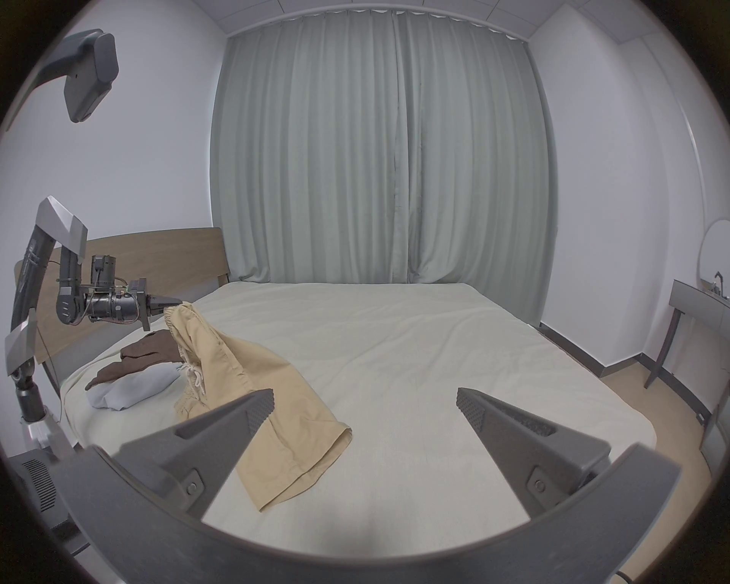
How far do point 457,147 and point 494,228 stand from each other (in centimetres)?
65.1

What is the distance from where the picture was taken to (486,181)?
46.27 inches

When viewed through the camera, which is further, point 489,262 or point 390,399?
point 489,262

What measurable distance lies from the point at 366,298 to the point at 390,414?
788 millimetres

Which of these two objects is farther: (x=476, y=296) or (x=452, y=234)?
(x=452, y=234)

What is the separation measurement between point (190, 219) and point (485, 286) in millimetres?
2346

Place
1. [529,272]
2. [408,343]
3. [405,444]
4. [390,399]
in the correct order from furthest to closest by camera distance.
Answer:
[529,272], [408,343], [390,399], [405,444]

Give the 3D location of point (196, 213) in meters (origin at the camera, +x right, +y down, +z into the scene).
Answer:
(-1.291, -0.609, 1.165)

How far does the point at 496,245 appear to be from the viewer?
52.27 inches

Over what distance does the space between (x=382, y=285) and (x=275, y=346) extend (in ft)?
2.964

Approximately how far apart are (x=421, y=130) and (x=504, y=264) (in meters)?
1.175

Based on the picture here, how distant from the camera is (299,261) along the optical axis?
1.475m

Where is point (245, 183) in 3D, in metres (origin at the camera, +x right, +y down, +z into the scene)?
(-0.920, -0.836, 1.260)

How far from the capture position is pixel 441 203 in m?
1.264

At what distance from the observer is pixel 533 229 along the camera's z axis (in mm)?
1219

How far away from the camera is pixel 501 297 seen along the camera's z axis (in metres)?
1.424

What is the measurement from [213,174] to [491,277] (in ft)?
7.854

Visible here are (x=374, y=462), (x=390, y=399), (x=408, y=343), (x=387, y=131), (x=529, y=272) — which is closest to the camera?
(x=374, y=462)

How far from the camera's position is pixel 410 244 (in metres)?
1.382

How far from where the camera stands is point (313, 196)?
52.38 inches

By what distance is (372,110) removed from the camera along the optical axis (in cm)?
108.8

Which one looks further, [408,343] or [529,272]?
[529,272]

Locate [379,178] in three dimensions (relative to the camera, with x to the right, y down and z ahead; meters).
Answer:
(0.107, -0.798, 1.272)
